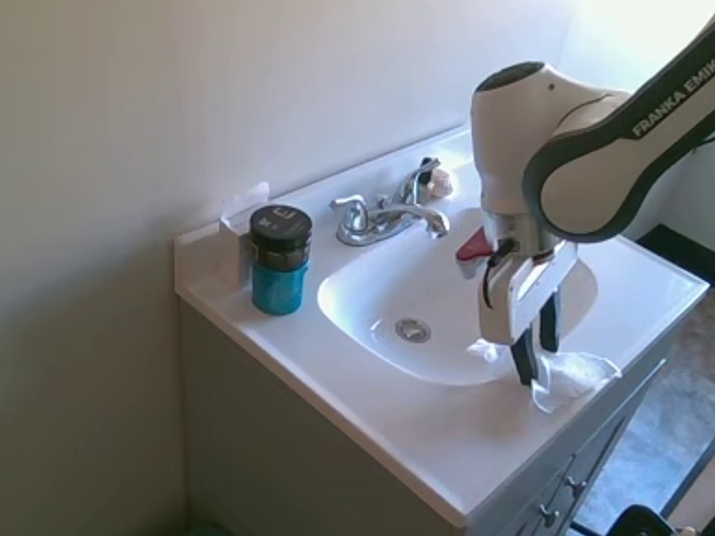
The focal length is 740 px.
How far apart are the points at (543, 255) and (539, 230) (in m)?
0.04
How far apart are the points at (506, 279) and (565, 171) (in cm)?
15.3
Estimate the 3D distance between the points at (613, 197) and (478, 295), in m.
0.19
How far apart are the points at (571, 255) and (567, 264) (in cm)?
1.4
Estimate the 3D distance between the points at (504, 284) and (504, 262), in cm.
2.9
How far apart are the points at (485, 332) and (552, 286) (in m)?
0.12
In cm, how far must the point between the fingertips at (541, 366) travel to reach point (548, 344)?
3.4
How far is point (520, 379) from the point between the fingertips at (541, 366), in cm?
4.1
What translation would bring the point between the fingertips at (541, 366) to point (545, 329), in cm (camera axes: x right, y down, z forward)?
0.6, -4.4, 0.7
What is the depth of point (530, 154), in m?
0.70
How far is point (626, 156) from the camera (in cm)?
58.3
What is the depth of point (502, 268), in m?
0.75
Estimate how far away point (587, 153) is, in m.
0.59
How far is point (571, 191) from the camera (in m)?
0.61
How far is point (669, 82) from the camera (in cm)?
55.0
